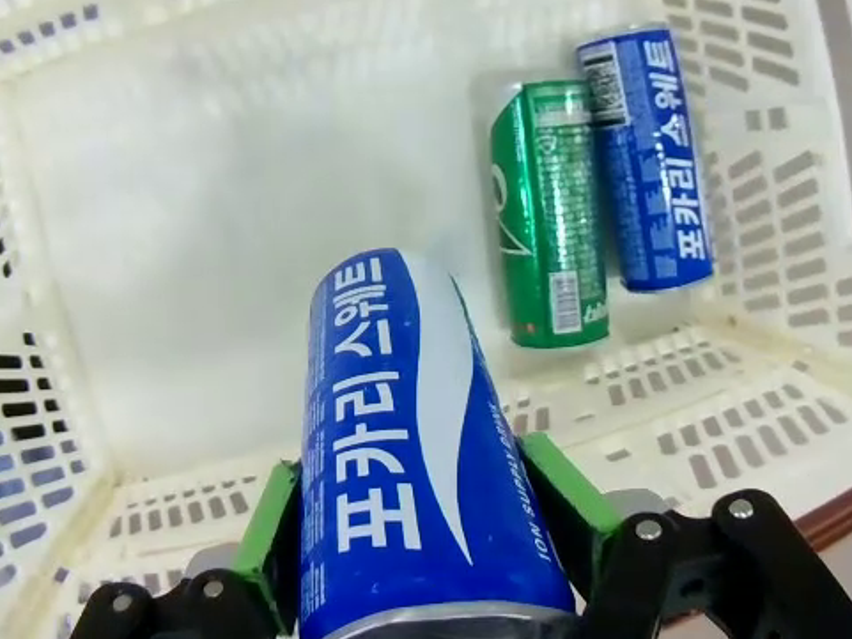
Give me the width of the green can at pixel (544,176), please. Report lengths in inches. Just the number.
2

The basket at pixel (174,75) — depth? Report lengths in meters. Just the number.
0.30

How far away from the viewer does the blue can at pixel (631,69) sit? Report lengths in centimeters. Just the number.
28

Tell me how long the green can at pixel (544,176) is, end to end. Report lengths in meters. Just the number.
0.12

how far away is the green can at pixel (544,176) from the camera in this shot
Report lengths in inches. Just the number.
11

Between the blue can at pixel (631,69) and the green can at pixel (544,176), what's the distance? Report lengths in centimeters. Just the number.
7

